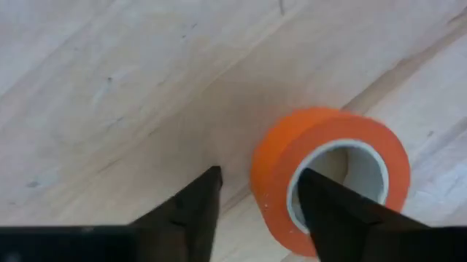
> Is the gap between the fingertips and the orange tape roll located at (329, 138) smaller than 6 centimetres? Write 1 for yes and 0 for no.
1
